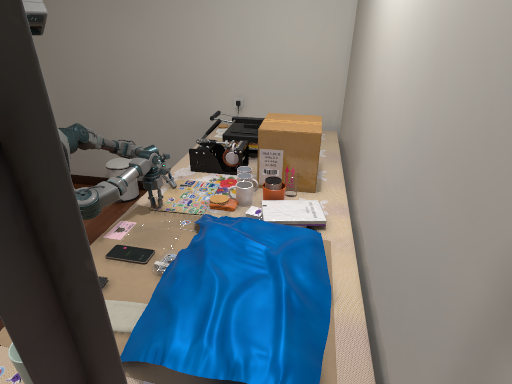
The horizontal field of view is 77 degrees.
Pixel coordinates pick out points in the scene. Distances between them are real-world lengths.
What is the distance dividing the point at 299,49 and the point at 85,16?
1.76 m

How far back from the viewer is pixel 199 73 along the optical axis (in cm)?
267.4

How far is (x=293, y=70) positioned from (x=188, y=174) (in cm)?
130.4

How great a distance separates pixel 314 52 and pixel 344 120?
0.57 meters

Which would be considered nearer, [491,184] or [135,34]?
[491,184]

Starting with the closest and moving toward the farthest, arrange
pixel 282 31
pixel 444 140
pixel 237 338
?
pixel 444 140 → pixel 237 338 → pixel 282 31

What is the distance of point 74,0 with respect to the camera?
2588mm

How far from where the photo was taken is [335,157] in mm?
2088

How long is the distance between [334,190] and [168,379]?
46.48 inches

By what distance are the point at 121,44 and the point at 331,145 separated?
192.2cm

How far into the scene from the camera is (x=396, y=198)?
84.4 centimetres

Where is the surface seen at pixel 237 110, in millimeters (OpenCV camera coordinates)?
(-158, -698, 2758)

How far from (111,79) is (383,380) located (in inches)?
116.54

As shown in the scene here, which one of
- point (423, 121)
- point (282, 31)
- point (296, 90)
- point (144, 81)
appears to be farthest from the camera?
point (144, 81)

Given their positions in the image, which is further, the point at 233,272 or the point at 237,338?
the point at 233,272

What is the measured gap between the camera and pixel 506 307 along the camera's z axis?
365mm

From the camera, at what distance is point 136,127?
3.00m

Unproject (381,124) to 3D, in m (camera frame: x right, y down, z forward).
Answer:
(0.432, -0.232, 1.109)

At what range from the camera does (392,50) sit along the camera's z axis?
3.441 feet

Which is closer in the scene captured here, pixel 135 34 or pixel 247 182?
pixel 247 182

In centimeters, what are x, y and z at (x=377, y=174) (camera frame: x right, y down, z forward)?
(41.4, -6.0, 109.8)

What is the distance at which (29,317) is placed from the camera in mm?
202

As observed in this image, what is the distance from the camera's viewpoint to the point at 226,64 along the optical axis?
260.4 cm
